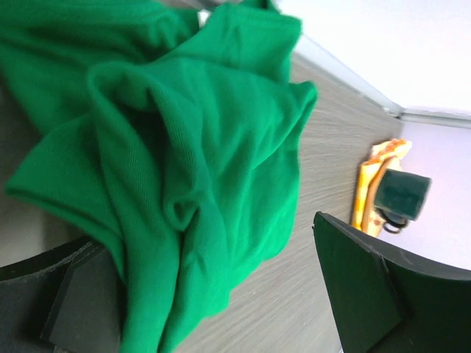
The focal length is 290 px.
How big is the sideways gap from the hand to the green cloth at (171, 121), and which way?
To line the gripper up with the green cloth at (171, 121), it needs to move 2.1 cm to the left.
